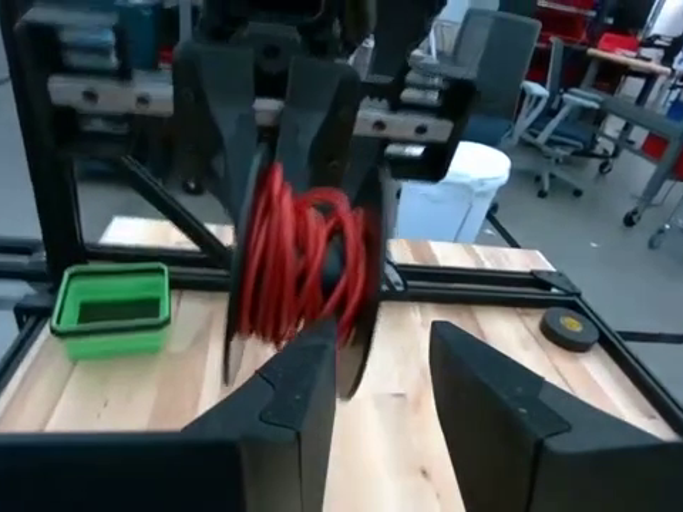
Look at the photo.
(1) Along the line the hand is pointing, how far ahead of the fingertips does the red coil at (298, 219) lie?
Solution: 0.04 meters
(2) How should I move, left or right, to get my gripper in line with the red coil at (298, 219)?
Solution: left
